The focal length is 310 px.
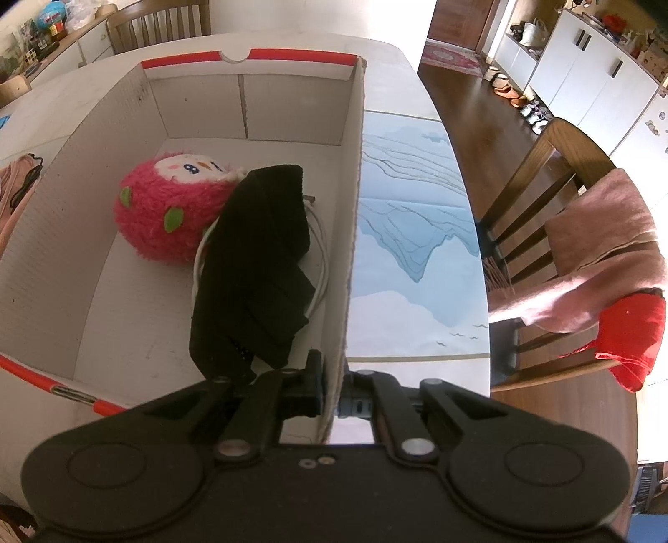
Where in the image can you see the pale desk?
[418,259]

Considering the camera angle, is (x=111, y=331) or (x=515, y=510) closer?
(x=515, y=510)

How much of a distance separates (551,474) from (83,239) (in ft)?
1.05

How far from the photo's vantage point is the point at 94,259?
8.37 inches

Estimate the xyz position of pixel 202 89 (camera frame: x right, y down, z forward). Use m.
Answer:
(-0.146, -0.226, 0.247)

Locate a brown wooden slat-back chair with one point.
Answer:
(526, 234)

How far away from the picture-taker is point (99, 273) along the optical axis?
0.724 ft

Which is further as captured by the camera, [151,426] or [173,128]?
[173,128]

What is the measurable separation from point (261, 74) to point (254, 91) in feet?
0.07

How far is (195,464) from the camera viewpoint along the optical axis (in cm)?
5.1

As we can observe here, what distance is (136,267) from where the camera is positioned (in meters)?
0.23

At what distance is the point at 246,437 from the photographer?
6.4 centimetres

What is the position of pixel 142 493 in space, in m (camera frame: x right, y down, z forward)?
(-0.036, 0.035, 0.039)

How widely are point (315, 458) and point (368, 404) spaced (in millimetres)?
46

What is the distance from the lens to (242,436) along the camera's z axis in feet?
0.21

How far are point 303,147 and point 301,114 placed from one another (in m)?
0.04

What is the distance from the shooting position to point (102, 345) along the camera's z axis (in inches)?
7.91

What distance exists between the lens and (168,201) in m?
0.19

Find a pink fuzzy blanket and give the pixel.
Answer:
(606, 251)

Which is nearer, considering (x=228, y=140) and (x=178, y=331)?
(x=178, y=331)
